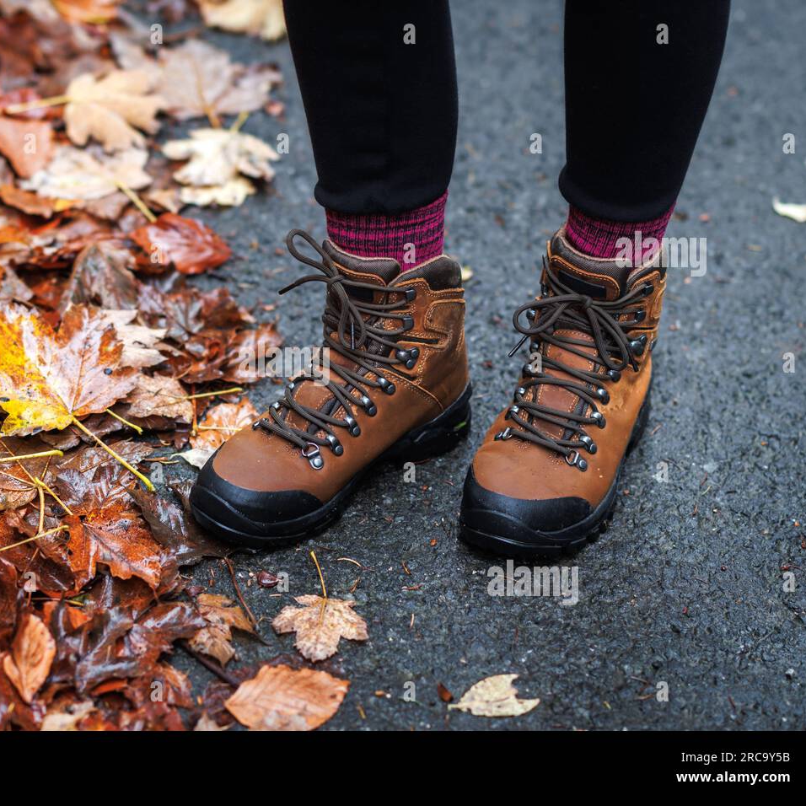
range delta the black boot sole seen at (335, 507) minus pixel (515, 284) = -0.259 m
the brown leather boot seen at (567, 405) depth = 0.941 m
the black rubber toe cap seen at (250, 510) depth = 0.917 m
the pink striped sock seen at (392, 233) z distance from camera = 0.925 m
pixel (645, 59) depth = 0.830 m
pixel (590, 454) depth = 0.935 m
